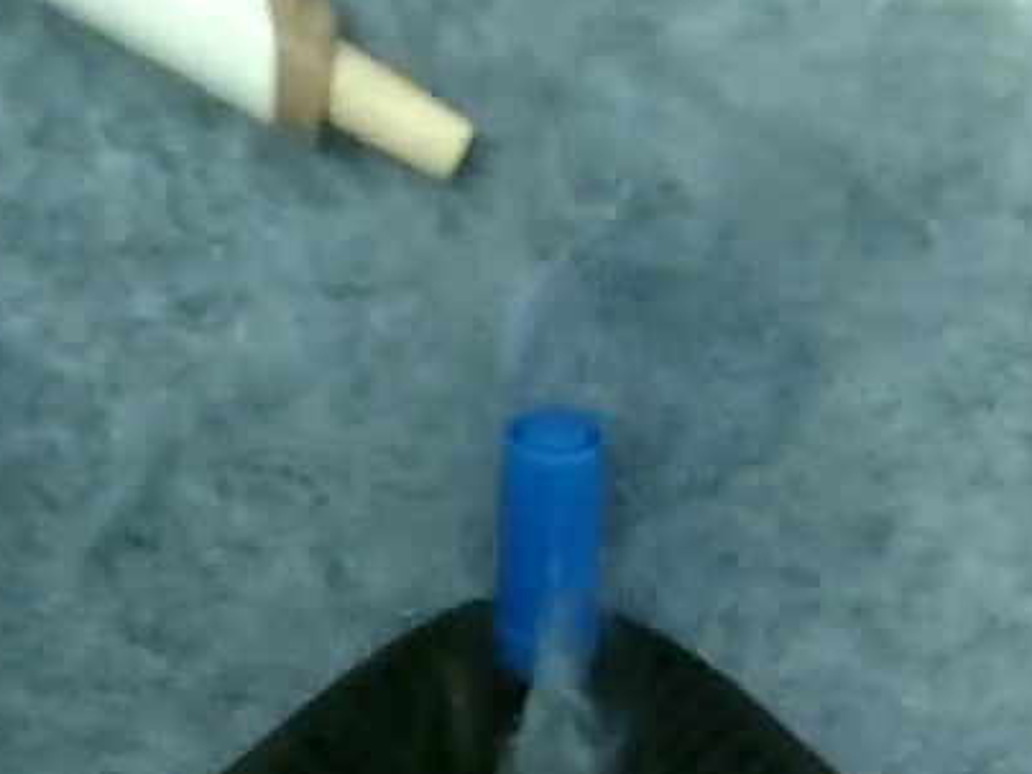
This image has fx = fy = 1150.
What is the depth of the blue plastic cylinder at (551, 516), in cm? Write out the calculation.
True span ≈ 2.2 cm
Endpoints: (546, 638), (556, 408)
Apparent span = √((556 − 546)² + (638 − 408)²) = 230 px
Depth = focal length × true span ÷ apparent span = 1150 × 2.2 ÷ 230 = 11.0 cm
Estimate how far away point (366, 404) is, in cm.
11.4
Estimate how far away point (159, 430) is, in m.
0.118
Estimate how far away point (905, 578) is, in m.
0.122
